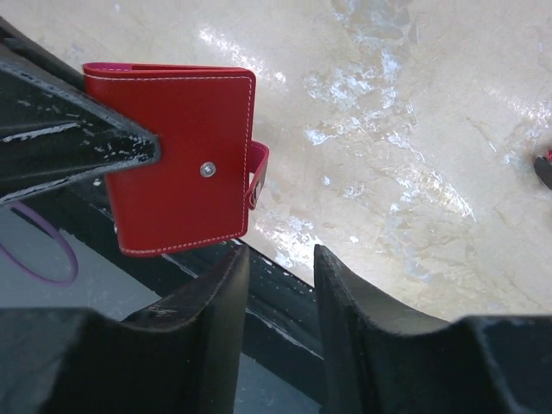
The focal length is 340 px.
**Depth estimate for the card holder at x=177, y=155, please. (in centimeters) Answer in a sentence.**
I'd say 17.0 centimeters.

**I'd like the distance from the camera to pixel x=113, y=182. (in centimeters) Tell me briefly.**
Depth: 16.7 centimeters.

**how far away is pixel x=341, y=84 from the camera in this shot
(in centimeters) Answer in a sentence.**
It's about 34.6 centimeters away.

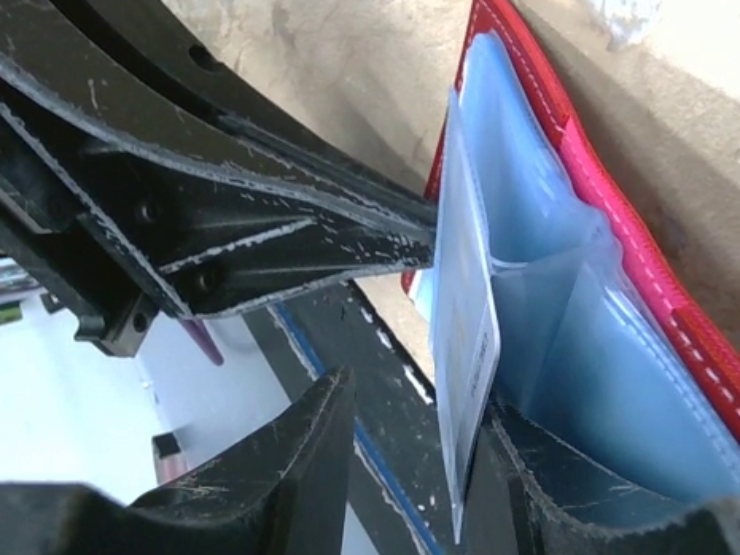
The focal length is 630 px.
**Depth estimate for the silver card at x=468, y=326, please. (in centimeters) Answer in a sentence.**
I'd say 12.7 centimeters.

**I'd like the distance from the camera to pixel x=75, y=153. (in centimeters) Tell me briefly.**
Depth: 15.4 centimeters.

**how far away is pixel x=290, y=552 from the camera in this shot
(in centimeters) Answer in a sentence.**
It's about 7.2 centimeters away.

